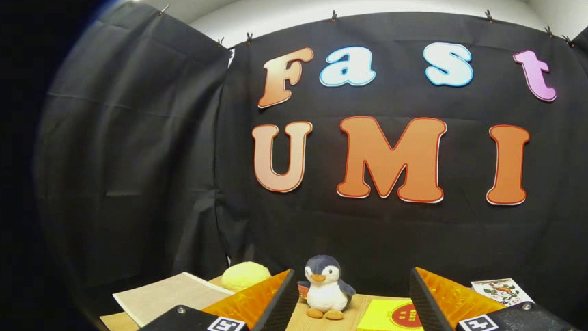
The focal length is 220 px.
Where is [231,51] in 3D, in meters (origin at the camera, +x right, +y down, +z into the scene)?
(-0.458, -0.826, 1.241)

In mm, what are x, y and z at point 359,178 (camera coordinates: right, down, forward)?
(220, 51, 732)

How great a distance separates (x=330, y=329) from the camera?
42.6cm

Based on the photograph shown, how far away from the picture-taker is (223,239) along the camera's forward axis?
42.74 inches

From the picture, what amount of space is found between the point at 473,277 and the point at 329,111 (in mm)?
869

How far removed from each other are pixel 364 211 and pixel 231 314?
0.694 m

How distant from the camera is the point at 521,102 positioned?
427 millimetres

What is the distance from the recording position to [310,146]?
2.796 feet

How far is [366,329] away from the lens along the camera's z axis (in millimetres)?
371

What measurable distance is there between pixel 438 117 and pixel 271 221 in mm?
811

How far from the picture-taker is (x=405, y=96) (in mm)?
662

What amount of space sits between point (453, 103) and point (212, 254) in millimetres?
1304

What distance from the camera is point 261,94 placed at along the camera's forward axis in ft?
3.352

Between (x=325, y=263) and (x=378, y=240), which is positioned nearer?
(x=325, y=263)

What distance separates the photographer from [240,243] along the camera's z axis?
1.098 meters

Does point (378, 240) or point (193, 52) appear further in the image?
point (193, 52)

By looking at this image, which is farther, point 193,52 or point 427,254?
point 193,52
